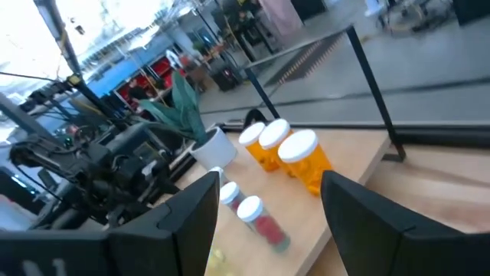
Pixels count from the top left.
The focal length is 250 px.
The planar move that aligns the end effector with the round white cap @ (250, 207) is 0.7 cm left and 9.2 cm down.
The fingertips would draw level with the round white cap @ (250, 207) after a forward move of 10.9 cm.
